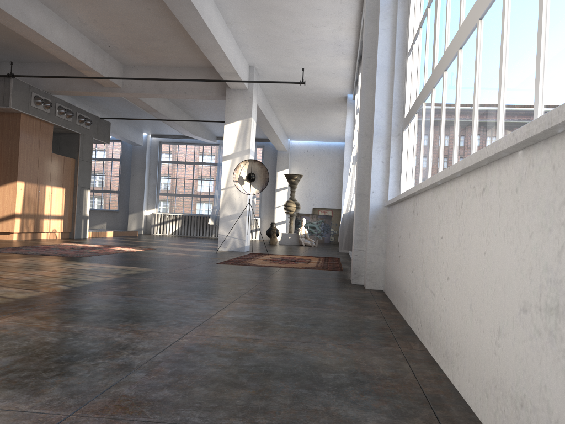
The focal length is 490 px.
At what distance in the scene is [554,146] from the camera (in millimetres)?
1112

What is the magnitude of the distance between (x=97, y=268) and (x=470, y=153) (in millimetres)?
4665

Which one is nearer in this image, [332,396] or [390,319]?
[332,396]

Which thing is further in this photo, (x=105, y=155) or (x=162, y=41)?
(x=105, y=155)

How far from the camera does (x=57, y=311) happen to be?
2957mm

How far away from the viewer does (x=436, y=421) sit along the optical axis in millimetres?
1527

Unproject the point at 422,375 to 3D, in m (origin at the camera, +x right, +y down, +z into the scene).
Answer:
(0.50, 0.63, 2.02)

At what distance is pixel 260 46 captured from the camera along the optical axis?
927 cm

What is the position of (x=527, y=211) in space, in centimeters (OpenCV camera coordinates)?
(57, -3, 125)

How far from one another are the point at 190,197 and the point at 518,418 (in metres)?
19.1

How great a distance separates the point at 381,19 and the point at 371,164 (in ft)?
4.79

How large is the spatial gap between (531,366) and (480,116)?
1270 millimetres

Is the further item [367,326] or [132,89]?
[132,89]

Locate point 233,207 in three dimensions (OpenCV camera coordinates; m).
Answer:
(-1.50, -0.33, 10.46)

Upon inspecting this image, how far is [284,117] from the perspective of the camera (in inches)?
598

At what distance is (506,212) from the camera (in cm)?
141

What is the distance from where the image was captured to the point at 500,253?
1441mm

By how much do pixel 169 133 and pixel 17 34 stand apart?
9.70 meters

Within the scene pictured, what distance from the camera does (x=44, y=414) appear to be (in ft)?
4.69

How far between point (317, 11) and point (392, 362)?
6.72 meters

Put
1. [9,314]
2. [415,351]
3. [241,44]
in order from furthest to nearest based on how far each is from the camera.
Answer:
[241,44], [9,314], [415,351]

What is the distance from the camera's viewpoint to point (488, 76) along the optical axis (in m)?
2.05

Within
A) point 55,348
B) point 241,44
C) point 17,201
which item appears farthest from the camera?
point 17,201
